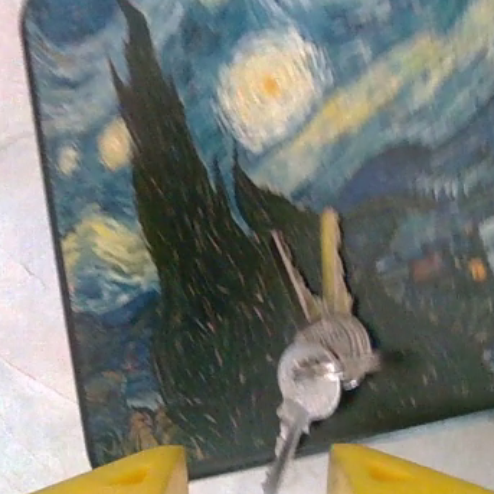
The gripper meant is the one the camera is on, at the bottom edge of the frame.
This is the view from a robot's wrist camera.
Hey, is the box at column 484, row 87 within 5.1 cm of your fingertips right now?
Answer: nope
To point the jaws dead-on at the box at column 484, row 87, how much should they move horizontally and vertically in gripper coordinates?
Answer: 4.8 cm right and 5.3 cm up
